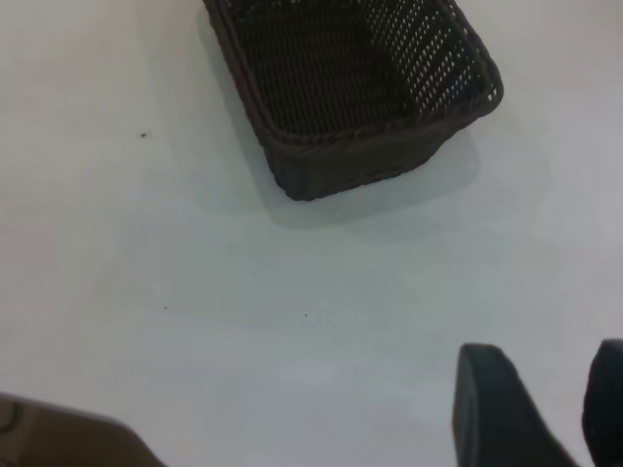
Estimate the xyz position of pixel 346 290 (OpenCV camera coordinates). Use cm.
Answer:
(2.7, 4.5, 46.9)

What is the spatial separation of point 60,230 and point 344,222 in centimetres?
22.9

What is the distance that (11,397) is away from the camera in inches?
16.54

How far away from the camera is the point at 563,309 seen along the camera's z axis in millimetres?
469

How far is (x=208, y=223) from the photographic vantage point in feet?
1.621

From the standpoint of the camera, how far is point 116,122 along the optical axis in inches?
21.28

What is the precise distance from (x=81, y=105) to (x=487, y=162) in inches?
14.48

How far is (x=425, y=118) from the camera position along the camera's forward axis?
1.406ft

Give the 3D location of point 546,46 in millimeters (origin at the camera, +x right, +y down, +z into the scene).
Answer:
(235, -187, 614)

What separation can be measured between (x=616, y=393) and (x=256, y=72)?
49.2 cm

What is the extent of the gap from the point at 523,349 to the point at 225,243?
9.53 inches

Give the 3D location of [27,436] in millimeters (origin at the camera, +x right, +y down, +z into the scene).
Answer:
(-192, 137, 406)

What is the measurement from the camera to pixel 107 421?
414 mm

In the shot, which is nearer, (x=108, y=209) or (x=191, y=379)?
(x=191, y=379)

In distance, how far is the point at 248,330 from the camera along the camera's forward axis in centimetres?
44.9

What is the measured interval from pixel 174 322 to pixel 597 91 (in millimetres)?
448

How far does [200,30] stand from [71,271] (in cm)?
28.0

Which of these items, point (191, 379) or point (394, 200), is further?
point (394, 200)

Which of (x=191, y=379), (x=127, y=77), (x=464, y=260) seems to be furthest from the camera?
(x=127, y=77)

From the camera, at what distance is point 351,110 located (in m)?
0.544

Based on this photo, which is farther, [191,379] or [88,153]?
[88,153]

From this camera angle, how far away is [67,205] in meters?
0.497

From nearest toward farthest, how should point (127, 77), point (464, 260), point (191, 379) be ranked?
1. point (191, 379)
2. point (464, 260)
3. point (127, 77)
